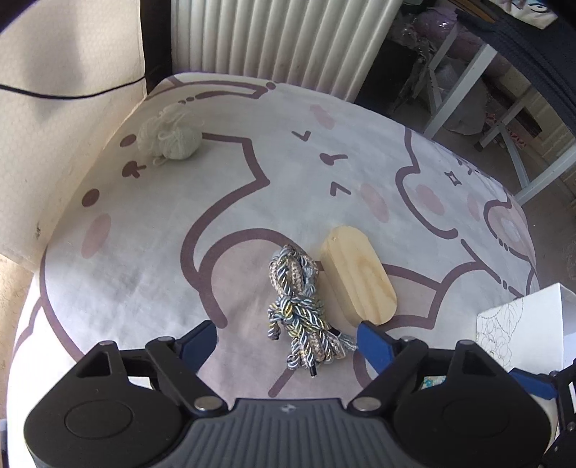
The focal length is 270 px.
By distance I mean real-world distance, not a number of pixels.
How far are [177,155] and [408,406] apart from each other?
0.278 metres

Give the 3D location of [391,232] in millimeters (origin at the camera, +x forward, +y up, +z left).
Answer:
(268, 31, -111)

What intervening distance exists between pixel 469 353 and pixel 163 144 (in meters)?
0.288

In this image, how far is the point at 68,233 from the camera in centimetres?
20.5

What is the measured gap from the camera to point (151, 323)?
0.190 m

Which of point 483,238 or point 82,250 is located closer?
point 82,250

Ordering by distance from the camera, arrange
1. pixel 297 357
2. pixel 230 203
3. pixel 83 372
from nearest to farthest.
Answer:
pixel 83 372 → pixel 297 357 → pixel 230 203

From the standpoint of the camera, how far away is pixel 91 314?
181 millimetres

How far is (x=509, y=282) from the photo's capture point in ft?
0.955

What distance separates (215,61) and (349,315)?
1.433 ft

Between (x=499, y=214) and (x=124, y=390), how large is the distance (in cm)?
51.1

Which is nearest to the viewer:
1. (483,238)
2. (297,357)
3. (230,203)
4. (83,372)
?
(83,372)

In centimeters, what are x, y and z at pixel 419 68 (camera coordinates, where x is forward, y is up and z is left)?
(46.2, 46.7, -32.1)

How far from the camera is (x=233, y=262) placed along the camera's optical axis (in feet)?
0.730

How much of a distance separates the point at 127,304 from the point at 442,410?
0.722 feet

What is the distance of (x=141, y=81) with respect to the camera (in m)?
0.291

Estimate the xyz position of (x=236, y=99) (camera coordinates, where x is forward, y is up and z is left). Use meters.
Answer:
(0.306, 0.216, 0.067)

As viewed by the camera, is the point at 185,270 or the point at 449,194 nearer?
the point at 185,270

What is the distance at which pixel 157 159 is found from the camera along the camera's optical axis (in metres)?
0.252

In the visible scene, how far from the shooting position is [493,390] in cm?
5.4

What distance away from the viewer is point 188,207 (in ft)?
0.774

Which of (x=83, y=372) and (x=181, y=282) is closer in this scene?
(x=83, y=372)

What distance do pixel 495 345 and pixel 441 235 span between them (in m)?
0.146
